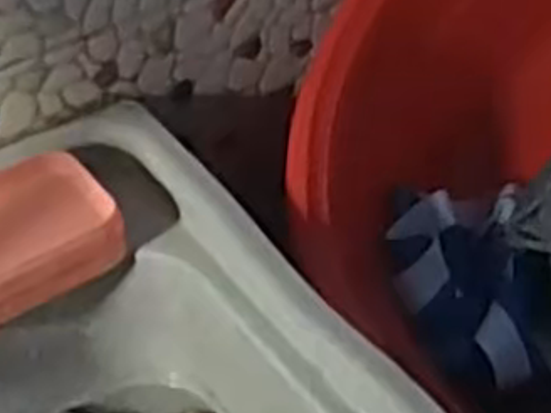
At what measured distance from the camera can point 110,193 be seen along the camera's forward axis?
2.329ft

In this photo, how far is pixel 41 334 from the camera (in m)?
0.722

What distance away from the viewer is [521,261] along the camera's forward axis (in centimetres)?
75.8

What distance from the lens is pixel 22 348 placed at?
72.1 centimetres

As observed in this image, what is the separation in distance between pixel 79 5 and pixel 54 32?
0.074ft

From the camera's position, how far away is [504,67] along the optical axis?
0.801 m

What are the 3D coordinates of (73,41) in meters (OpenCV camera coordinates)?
(-0.124, -0.103, 0.737)

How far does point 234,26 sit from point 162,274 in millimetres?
192

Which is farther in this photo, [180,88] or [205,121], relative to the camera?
[205,121]

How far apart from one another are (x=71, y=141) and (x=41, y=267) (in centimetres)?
11.4

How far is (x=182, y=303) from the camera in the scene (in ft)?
2.359

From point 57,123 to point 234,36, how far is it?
0.445 feet

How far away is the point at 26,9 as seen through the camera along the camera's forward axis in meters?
0.706

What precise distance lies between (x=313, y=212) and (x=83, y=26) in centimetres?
18.4

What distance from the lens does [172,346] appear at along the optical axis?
0.748 meters

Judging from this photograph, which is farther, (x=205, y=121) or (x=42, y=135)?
(x=205, y=121)

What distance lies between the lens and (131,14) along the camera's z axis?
0.749m

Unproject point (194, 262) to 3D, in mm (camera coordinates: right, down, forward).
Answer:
(-48, 34, 702)

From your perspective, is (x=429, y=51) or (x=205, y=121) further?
(x=205, y=121)

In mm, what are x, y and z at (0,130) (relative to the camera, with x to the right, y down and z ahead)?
(-169, -48, 745)

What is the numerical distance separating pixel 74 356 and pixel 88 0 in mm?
225
